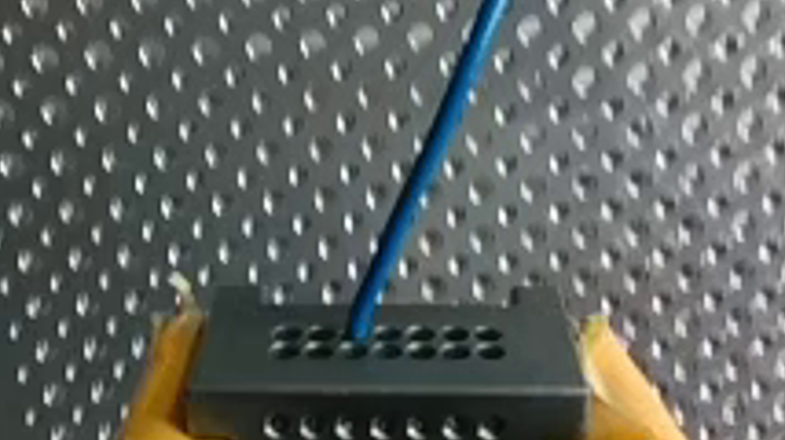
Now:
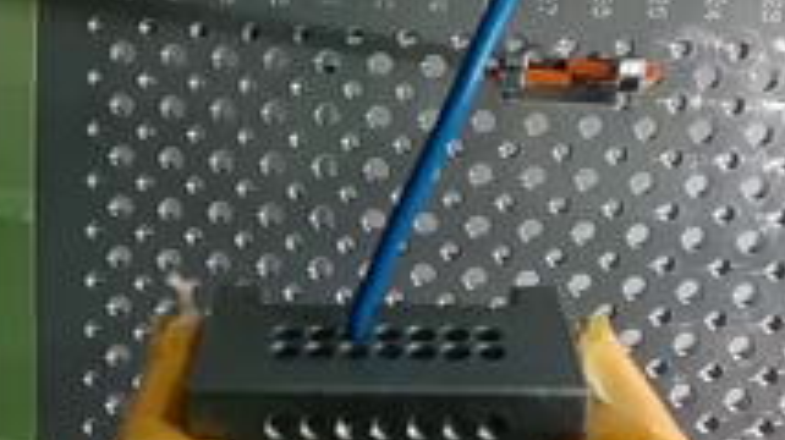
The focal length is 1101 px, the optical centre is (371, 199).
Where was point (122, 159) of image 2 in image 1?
out of view
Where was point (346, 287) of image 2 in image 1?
out of view
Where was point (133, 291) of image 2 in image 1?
out of view
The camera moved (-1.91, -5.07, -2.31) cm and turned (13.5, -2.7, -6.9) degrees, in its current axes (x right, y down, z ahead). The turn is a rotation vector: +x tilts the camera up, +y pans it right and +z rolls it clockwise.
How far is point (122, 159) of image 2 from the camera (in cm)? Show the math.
In image 1: out of view, so can't triangulate
Depth by eye ≈ 43.2 cm
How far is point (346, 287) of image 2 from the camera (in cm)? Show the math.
In image 1: out of view, so can't triangulate
Depth by eye ≈ 42.9 cm
